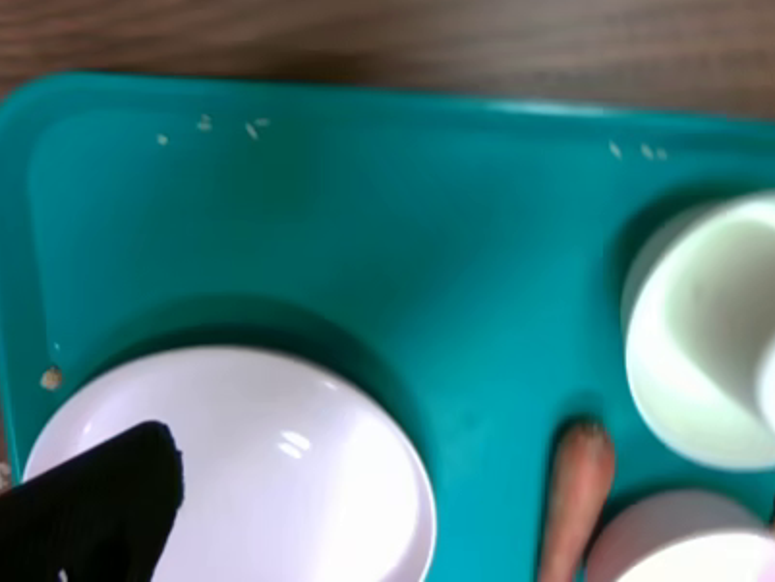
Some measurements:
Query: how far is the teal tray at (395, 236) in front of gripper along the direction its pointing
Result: I'd say 17.8 cm.
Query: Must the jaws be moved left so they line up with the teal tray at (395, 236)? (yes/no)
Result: yes
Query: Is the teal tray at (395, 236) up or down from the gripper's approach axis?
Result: You'd move down.
